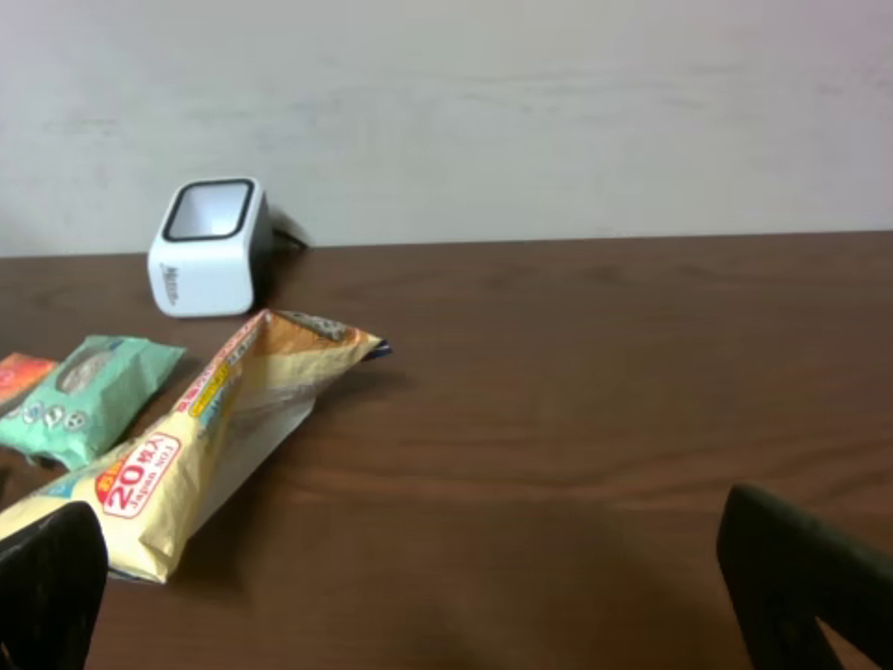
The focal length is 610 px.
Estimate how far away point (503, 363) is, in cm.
42.4
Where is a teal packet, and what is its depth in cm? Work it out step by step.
Pixel: (73, 415)
Edges: (29, 454), (152, 343)
Size in pixels = √((152 − 29)² + (454 − 343)²) = 166 px
True size ≈ 10.1 cm
Depth = focal length × true size ÷ size in pixels = 610 × 10.1 ÷ 166 = 37.1 cm
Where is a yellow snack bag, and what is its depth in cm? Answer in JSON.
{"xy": [164, 481], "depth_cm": 24.9}
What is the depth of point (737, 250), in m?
0.546
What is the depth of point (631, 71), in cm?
52.0
